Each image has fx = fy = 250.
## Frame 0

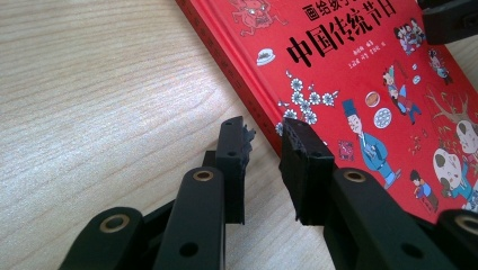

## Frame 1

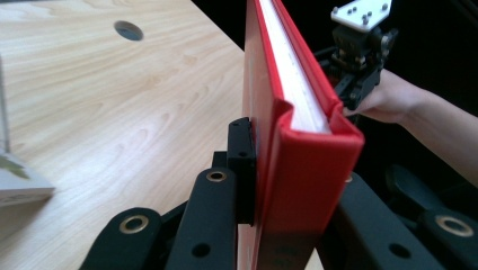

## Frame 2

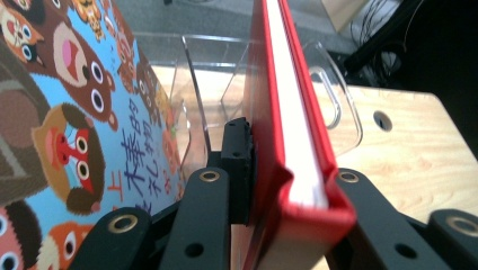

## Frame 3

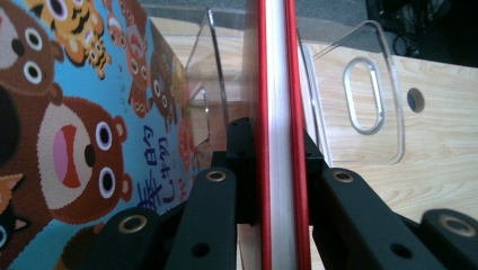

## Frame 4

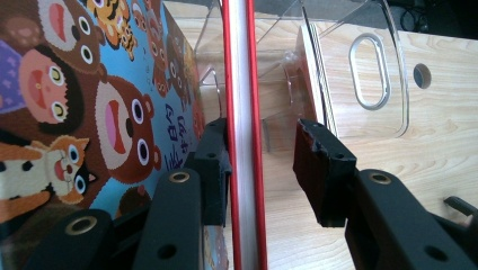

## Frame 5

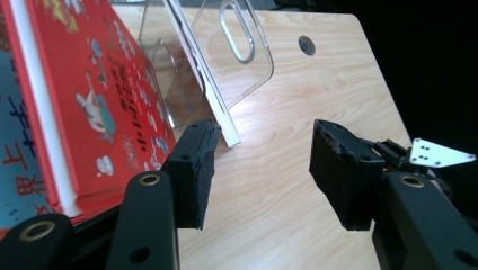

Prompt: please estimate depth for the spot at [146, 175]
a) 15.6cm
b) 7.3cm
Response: b

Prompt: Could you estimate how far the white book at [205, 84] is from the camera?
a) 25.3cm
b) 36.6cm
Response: a

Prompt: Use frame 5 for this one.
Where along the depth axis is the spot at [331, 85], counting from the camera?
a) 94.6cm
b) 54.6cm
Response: b

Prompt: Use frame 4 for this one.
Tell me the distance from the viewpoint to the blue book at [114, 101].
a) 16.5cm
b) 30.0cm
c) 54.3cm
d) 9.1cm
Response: d

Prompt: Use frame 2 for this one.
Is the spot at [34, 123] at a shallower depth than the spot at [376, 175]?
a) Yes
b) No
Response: a

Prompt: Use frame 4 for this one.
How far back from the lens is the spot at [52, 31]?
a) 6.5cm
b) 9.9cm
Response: a

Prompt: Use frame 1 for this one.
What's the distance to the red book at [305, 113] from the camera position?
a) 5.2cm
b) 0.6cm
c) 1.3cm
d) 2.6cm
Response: a

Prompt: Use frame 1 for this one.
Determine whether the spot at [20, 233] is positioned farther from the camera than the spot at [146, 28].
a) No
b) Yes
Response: a

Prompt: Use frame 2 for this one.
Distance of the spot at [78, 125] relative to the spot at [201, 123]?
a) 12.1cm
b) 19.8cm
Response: a

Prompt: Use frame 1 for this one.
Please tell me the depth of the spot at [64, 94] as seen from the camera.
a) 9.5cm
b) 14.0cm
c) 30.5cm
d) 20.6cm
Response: c

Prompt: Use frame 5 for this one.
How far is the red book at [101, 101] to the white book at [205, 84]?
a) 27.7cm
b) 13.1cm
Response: b

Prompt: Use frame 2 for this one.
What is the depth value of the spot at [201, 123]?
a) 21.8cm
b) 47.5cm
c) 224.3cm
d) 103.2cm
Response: a

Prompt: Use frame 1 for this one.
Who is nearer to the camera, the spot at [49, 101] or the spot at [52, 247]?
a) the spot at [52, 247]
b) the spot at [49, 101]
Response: a

